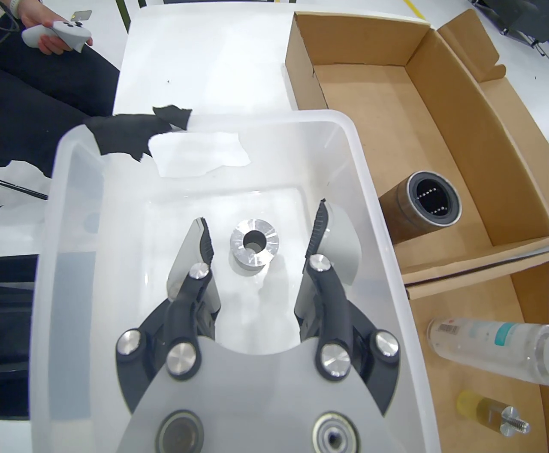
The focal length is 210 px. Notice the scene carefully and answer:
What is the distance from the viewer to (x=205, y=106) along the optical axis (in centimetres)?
26.3

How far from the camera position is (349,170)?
14.3 cm

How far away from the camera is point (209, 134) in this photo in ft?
0.475

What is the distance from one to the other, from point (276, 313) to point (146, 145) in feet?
0.581

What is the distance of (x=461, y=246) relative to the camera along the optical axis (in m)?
0.224

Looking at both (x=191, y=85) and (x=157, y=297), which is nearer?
(x=157, y=297)

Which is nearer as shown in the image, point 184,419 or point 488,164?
point 184,419

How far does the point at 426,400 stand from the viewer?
0.303 ft

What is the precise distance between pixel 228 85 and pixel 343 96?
6.37 inches

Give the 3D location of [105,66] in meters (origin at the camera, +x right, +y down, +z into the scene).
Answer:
(-0.358, -0.337, 0.425)

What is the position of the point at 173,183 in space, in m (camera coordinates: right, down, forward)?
(-0.095, -0.035, 0.206)

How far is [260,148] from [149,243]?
143mm

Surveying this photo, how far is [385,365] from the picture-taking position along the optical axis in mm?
62

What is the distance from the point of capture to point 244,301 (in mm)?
193

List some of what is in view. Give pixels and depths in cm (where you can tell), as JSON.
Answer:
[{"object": "threaded stud", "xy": [488, 415]}, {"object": "clear bottle", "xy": [488, 343]}, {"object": "dark linear bearing", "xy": [422, 210], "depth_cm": 15.6}, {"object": "clear plastic bin", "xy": [369, 180]}, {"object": "short silver bushing", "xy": [254, 249]}, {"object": "white table", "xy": [206, 64], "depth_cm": 28.8}]

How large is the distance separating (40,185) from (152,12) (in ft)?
2.980

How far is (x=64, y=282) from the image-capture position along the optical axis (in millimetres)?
113

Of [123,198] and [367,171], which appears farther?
[123,198]
